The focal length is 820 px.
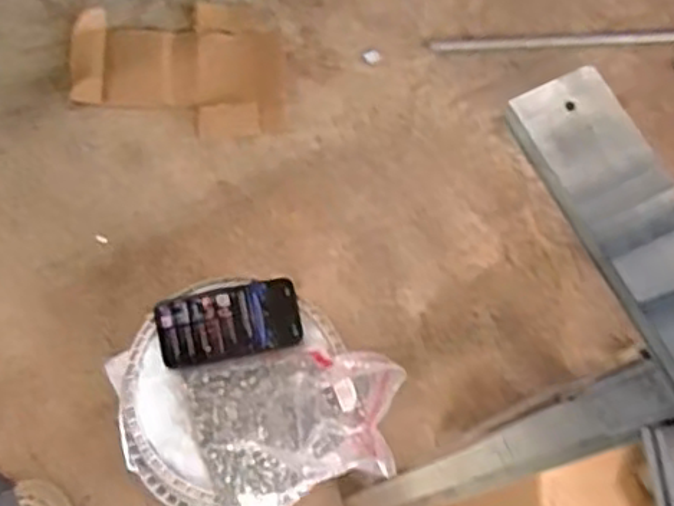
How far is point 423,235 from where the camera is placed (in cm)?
164.8

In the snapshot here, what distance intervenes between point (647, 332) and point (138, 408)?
517 millimetres

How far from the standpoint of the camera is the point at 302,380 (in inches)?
34.89

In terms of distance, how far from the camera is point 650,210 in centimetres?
79.9

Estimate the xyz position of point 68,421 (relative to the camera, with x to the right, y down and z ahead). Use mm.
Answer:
(-479, 301, 1412)

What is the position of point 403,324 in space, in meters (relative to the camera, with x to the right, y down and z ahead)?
(0.125, 0.137, 1.588)

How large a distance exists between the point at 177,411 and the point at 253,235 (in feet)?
2.39

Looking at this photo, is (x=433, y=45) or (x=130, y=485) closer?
(x=130, y=485)

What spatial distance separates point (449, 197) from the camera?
1.68 metres

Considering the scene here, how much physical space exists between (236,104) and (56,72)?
0.38 metres

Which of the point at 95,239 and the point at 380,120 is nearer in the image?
the point at 95,239

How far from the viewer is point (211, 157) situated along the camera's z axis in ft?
5.31

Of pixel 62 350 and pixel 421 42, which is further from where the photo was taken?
pixel 421 42

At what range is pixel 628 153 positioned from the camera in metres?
0.82

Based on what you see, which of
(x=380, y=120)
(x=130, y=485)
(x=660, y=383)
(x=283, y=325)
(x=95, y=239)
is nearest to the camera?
(x=660, y=383)

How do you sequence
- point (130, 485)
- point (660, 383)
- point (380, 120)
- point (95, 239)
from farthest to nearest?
point (380, 120) > point (95, 239) > point (130, 485) > point (660, 383)

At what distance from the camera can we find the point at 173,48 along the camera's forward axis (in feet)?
5.51

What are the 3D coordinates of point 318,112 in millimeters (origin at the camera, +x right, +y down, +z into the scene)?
(-40, -287, 1683)

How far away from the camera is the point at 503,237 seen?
1666mm

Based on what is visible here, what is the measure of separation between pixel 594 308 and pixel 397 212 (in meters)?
0.41

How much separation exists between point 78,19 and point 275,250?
649 millimetres

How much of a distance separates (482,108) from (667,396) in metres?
1.04

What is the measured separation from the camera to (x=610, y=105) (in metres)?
0.83
